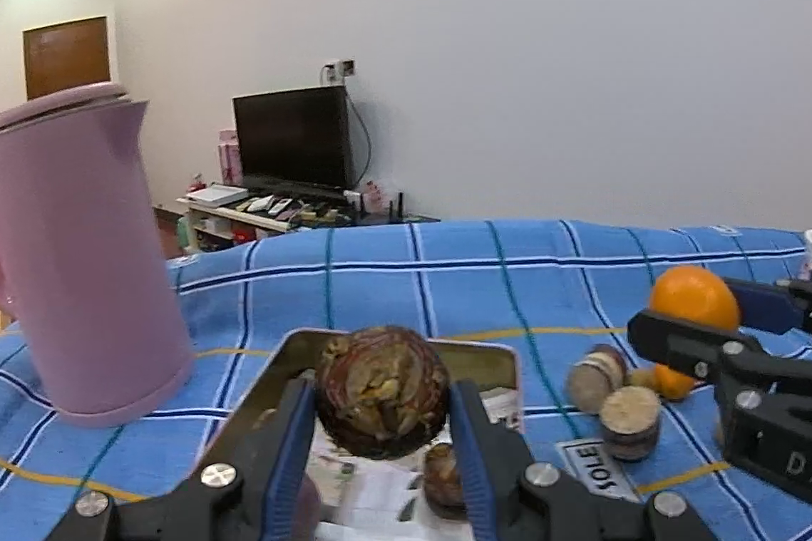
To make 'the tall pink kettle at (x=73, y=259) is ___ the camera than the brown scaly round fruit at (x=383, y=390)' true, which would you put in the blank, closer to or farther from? farther from
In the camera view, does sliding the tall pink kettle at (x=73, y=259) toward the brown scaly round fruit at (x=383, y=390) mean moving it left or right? right
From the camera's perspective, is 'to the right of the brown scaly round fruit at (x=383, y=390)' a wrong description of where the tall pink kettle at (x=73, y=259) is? yes
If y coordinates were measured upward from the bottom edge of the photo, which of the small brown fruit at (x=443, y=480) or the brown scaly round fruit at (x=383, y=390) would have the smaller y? the small brown fruit
